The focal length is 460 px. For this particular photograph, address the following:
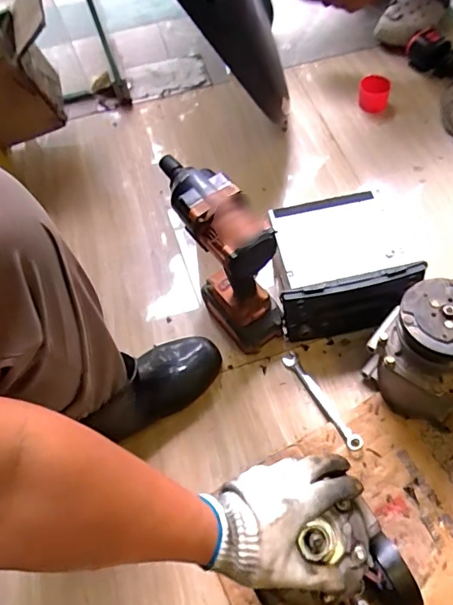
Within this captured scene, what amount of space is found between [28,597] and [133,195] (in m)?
0.689

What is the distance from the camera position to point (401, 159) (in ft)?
2.975

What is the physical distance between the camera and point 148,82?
3.452 ft

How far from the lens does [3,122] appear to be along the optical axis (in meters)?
0.852

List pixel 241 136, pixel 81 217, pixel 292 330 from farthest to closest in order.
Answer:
pixel 241 136 → pixel 81 217 → pixel 292 330

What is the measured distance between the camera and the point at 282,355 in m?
0.731

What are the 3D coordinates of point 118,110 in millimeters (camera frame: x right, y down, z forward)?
(-238, -427, 1036)

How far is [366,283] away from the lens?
0.640 metres

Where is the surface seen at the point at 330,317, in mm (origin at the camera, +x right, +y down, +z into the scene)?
(156, 22, 681)

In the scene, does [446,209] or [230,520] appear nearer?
[230,520]

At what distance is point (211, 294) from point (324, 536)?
0.379 meters

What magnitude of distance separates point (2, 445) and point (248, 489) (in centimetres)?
26.4

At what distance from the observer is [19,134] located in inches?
34.57

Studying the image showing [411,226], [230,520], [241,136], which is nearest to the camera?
[230,520]

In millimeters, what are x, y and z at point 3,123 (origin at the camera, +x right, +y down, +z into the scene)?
(-396, -322, 855)

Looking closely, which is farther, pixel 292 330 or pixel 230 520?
pixel 292 330

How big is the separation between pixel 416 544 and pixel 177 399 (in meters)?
0.366

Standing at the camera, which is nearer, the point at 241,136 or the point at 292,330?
the point at 292,330

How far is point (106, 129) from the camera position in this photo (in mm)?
1061

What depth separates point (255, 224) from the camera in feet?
1.675

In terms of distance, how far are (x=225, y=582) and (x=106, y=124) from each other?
91.7 centimetres

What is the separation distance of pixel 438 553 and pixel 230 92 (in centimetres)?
102.0

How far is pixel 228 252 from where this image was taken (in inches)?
19.92
